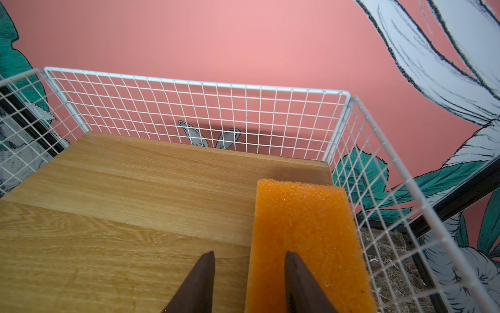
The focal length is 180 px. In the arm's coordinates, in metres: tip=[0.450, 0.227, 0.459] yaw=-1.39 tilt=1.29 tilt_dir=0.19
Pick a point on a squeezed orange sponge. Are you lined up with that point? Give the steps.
Squeezed orange sponge: at (304, 220)
Spot straight below the gripper: (246, 269)
Gap right in the picture ≈ 0.040 m
Gap up in the picture ≈ 0.027 m
Picture right, in the arm's axes = (cos(yaw), sin(yaw)) = (cos(-1.39), sin(-1.39)) = (0.180, -0.984)
Picture up, in the arm's axes = (-sin(yaw), cos(yaw)) = (0.984, 0.180)
Move = gap right × picture right + gap up × picture up = 0.040 × (0.180, -0.984) + 0.027 × (0.984, 0.180) = (0.034, -0.035) m
New position = tip + move = (0.450, 0.227) + (0.034, -0.035) = (0.484, 0.192) m
Distance to move = √(0.034² + (-0.035)²) = 0.049 m
Lined up (within 0.02 m)? 0.049 ≥ 0.02, so no
